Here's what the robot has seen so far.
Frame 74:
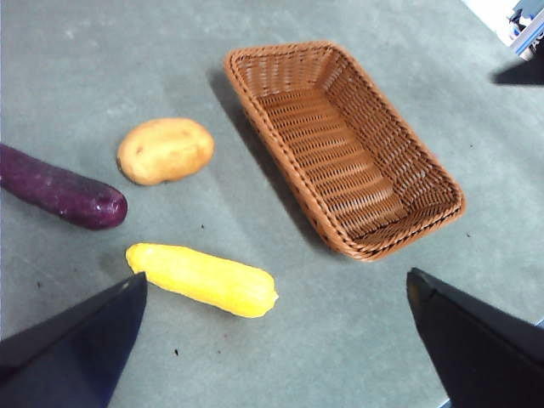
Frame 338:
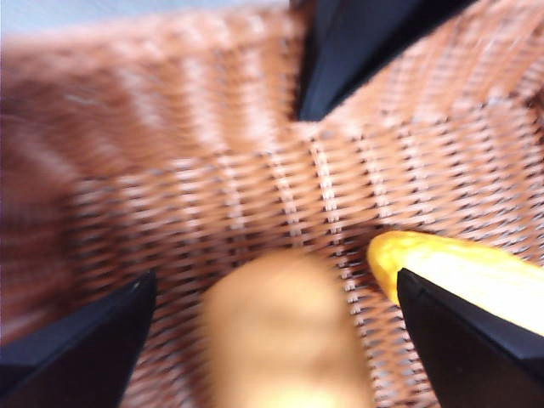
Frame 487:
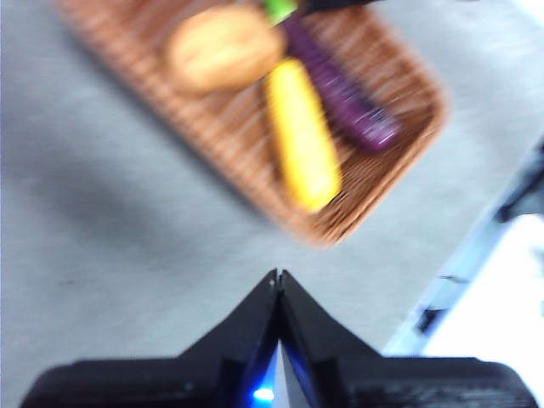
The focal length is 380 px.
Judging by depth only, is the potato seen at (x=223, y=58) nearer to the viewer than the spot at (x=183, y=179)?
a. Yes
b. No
a
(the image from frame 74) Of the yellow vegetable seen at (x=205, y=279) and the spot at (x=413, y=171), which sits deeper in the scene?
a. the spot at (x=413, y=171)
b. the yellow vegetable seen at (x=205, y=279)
a
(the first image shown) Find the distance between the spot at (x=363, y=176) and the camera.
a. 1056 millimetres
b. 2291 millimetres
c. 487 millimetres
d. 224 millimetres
c
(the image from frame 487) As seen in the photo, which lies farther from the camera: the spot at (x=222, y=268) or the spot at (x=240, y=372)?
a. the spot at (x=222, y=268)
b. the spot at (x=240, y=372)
a
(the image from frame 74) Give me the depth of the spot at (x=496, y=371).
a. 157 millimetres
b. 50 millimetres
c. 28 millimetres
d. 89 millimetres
d
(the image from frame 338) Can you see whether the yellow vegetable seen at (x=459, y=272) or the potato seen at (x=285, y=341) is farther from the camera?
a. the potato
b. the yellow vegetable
b
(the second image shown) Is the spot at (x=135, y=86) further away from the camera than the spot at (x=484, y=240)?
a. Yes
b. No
b
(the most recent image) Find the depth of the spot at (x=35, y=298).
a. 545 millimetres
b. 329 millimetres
b
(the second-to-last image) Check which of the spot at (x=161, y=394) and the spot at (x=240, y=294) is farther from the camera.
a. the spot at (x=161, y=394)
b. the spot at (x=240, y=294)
a
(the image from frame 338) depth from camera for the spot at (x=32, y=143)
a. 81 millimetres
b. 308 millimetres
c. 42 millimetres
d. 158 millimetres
d
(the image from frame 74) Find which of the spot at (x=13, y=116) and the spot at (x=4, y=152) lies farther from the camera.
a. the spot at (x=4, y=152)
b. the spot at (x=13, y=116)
b
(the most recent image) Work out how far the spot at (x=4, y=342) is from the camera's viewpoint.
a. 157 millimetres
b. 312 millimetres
b
